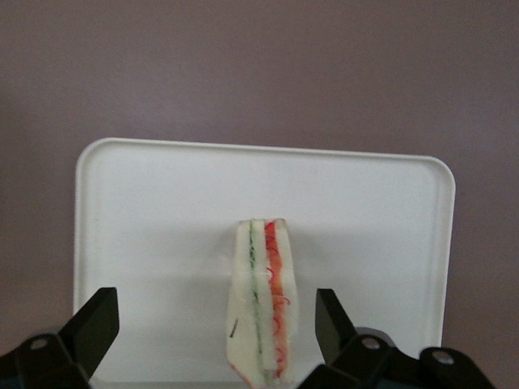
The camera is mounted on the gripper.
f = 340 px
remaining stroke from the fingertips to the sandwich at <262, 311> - 7.2 centimetres
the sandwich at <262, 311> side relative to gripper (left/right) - Right
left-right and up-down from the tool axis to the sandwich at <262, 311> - 2.6 centimetres right and 5.1 centimetres down
